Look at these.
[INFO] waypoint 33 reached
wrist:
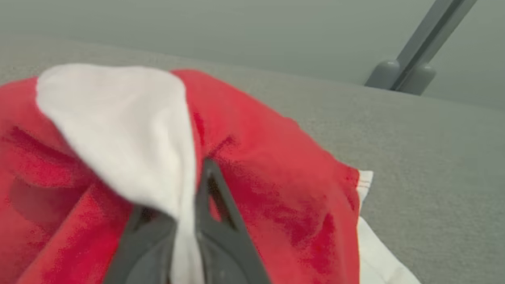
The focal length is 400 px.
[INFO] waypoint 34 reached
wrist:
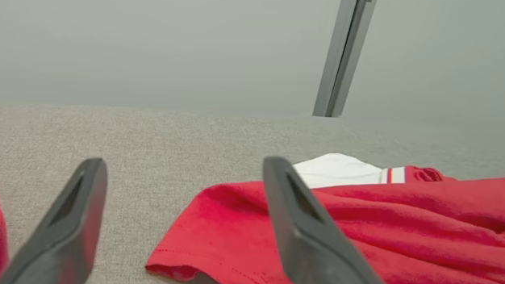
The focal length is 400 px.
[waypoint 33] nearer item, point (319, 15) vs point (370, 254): Point (370, 254)
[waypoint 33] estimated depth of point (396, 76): 73.8 cm
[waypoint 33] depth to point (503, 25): 68.0 cm
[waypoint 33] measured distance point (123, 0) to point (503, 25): 60.7 cm
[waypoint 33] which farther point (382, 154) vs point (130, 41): Point (130, 41)
